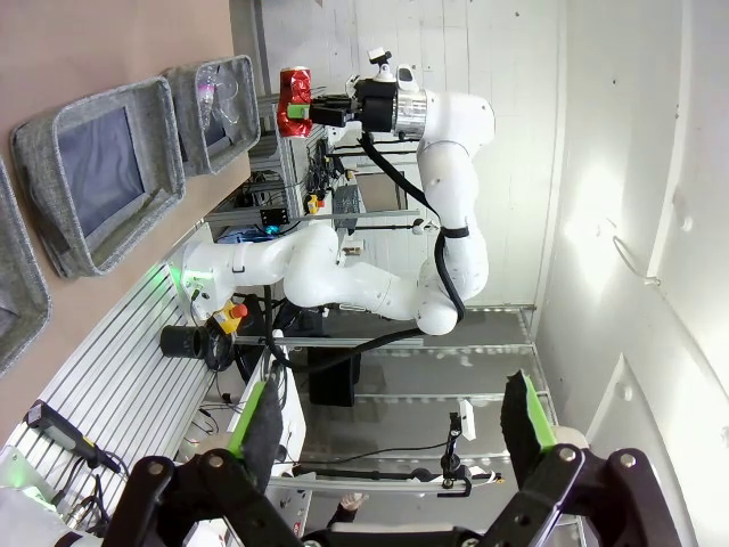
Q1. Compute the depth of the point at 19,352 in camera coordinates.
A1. I'd say 31 centimetres.

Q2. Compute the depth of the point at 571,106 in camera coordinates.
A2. I'd say 282 centimetres.

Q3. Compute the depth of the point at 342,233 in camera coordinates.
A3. I'd say 271 centimetres.

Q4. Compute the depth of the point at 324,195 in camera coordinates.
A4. I'd say 239 centimetres.

